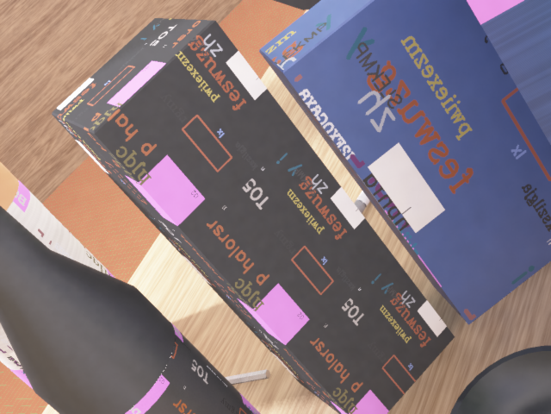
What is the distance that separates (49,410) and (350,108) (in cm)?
37.6

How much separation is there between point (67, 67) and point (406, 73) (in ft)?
12.614

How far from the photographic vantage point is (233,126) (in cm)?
36.6

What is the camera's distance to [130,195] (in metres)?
0.410

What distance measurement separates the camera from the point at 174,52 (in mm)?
352

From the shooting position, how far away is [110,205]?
138.69 inches

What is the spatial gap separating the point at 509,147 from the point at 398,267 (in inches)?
3.04

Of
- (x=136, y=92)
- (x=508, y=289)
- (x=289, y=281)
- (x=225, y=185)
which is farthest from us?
(x=508, y=289)

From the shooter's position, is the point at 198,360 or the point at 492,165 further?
the point at 492,165

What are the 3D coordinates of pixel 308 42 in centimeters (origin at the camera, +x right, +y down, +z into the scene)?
(1.4, -7.0, 37.5)

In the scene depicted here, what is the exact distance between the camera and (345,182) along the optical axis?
0.625 metres

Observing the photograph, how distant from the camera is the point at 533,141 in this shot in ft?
1.361

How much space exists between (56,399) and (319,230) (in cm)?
13.4

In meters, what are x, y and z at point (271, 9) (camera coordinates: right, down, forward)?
(-0.018, -0.921, 4.108)

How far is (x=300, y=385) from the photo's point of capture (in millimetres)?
492

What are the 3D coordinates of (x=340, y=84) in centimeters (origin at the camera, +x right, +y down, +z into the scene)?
(2.8, -5.3, 37.8)

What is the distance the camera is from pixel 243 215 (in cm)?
37.6

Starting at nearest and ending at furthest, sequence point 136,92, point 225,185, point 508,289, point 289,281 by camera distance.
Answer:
point 136,92
point 225,185
point 289,281
point 508,289

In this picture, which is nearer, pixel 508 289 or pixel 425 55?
pixel 425 55

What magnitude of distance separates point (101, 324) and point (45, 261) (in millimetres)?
33

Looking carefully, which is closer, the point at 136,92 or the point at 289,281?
the point at 136,92

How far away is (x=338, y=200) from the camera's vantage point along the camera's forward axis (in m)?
0.397

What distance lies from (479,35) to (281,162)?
104mm
